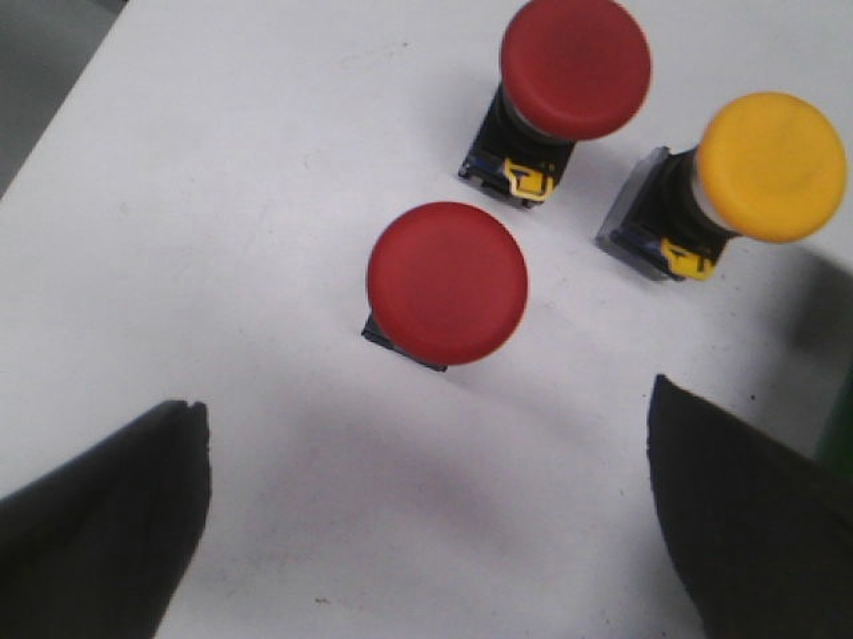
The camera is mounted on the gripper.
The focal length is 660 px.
Suppose something hits the yellow button at (771, 169) on the side opposite the red button at (445, 269). Does the yellow button at (771, 169) move left or right in the image?
left

After the wrist spins the camera 180 degrees about its viewing axis, where does the yellow button at (771, 169) appear, right or left?
left

